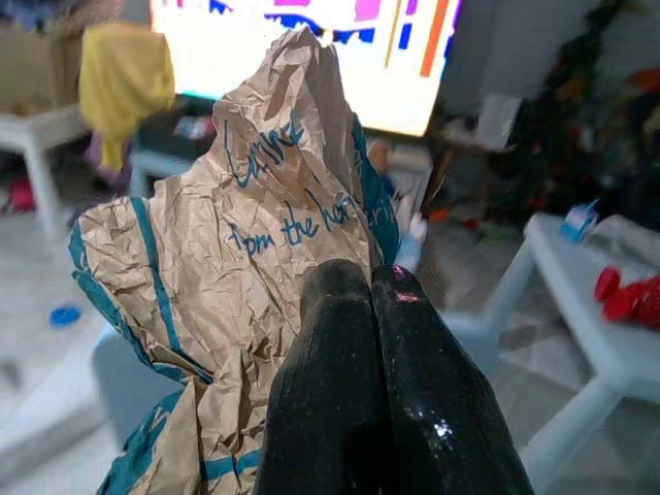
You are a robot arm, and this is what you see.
The crumpled brown paper near (241, 237) has a depth from the camera of 134 mm.
The spot at (18, 367) has a depth from the camera of 940 mm.
Along the viewing axis, the spot at (101, 252) lies beyond the spot at (360, 244) by 31 mm.
A string stretched from the crumpled brown paper near (241, 237) to the spot at (330, 234) would measure 33 mm.
The spot at (223, 455) sits 91 mm from the camera.
Between the spot at (105, 47) and the spot at (330, 234), the one that comes first in depth is the spot at (330, 234).
The distance from the camera to the spot at (250, 152) is 131 mm.
